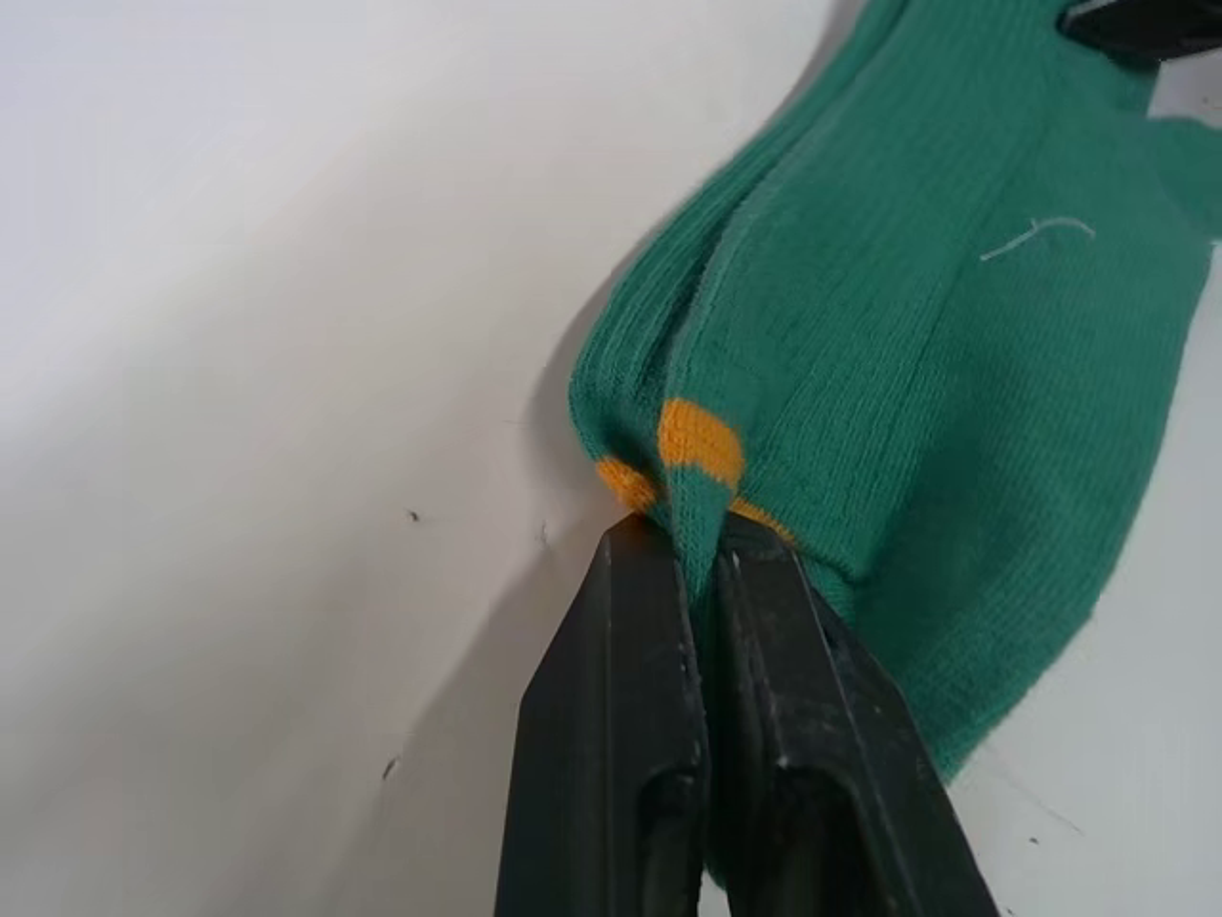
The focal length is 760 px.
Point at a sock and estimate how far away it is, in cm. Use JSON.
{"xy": [923, 358], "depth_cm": 11.8}
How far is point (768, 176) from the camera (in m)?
0.120
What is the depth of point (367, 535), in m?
0.107
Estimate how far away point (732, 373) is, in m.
0.100
